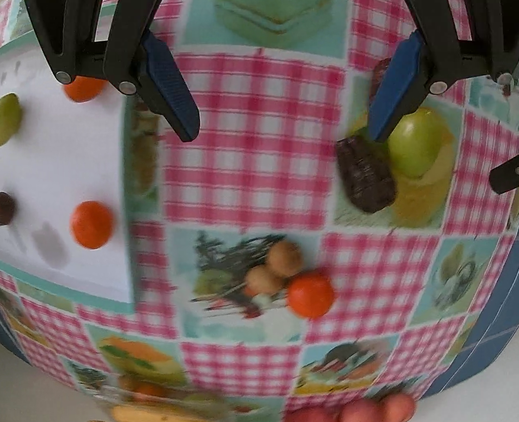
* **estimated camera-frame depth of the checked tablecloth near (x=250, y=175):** 17.2 cm
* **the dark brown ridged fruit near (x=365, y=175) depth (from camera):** 14.9 cm
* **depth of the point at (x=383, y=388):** 27.9 cm
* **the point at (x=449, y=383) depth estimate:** 32.1 cm
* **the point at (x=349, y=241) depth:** 19.2 cm
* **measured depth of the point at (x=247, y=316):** 21.1 cm
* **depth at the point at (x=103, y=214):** 15.7 cm
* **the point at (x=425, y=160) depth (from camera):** 13.9 cm
